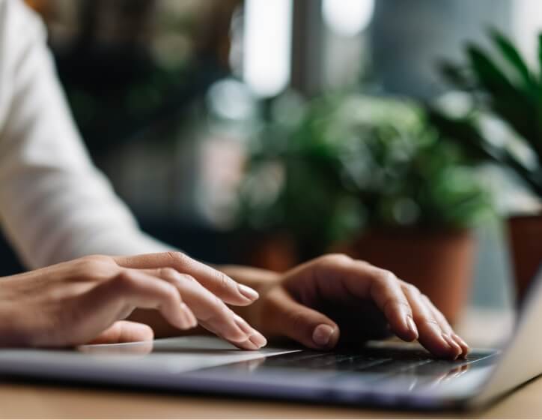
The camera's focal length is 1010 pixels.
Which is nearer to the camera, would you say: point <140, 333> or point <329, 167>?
point <140, 333>
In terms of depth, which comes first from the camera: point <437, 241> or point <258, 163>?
point <437, 241>
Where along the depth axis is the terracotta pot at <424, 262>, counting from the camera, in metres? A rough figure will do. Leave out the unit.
1.12
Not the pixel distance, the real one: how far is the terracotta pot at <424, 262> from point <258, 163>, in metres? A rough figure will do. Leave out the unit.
0.52
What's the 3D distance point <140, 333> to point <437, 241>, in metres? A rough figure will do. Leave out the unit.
0.55
